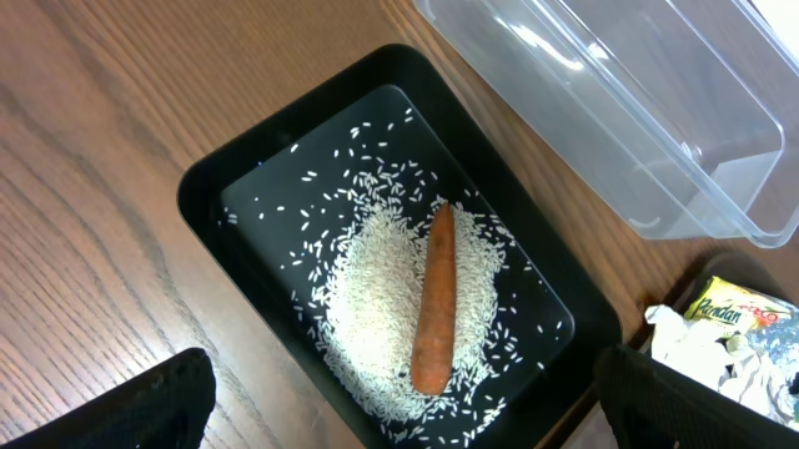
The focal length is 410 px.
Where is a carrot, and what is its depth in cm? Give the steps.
Position in the image: (431, 361)
Opposite edges: (428, 393), (449, 206)
Size in the image = √((449 - 428)² + (393 - 206)²) = 188 px
Real size ≈ 12.9 cm
Distance = focal length × real size / size in the image = 410 × 12.9 / 188 = 28.1 cm
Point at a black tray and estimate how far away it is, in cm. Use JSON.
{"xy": [392, 82], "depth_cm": 30.4}
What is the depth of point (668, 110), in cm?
37.1
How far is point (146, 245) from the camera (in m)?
0.259
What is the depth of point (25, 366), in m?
0.237
